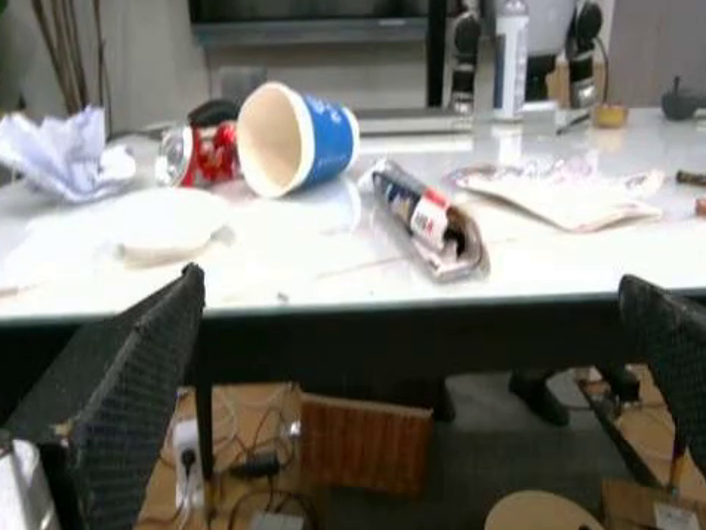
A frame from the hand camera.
Question: does the blue-white cup at (298, 139) exceed 23 cm in distance from the camera
Answer yes or no.
Answer: yes

Question: How far does the spot at (298, 5) lie from the point of view of this shot?
Answer: 242.9 cm

Question: i need the depth for the crushed red can at (196, 154)
Answer: 49.9 cm

Question: Estimate how far from the lens the rolled wrapper at (425, 219) is.
Answer: 33.4 cm

Question: Quick one: depth of the flat packet at (563, 191)?
Answer: 43.4 cm

Question: What's the camera depth reading for the spot at (304, 245)?
Answer: 36.7 cm

Question: Depth estimate for the spot at (514, 68), please.
Answer: 84.5 cm

